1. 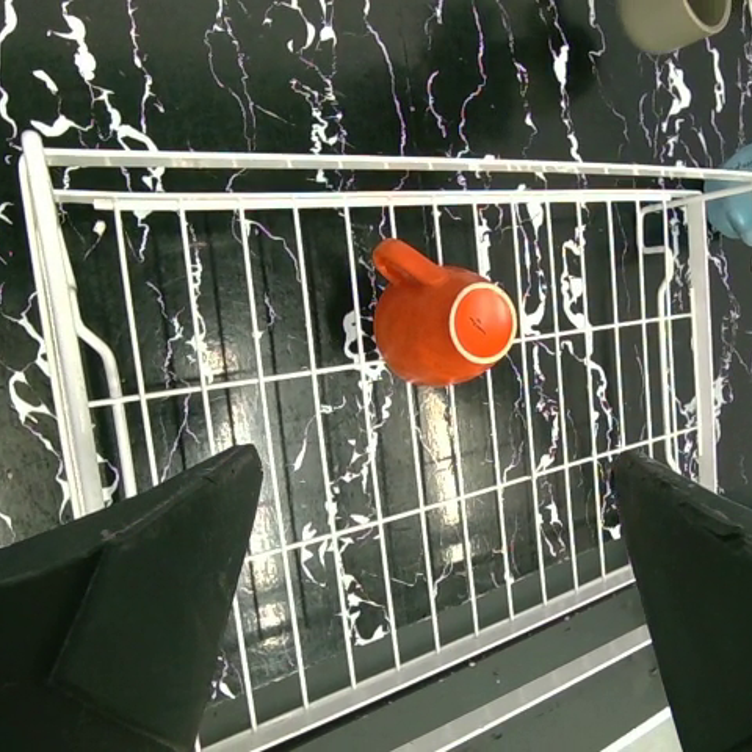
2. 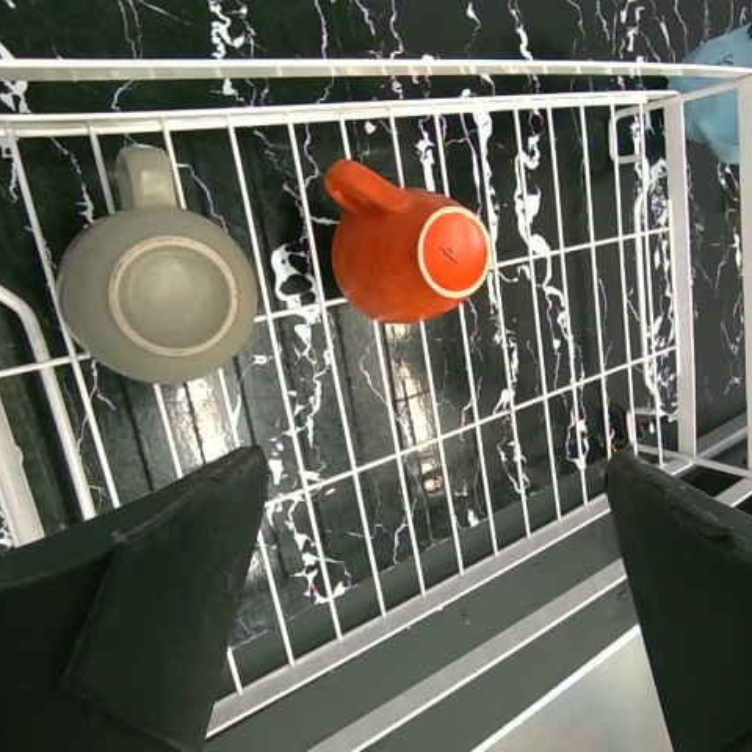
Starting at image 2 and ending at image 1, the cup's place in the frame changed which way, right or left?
right
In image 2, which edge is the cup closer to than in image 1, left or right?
left
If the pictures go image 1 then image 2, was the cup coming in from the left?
no
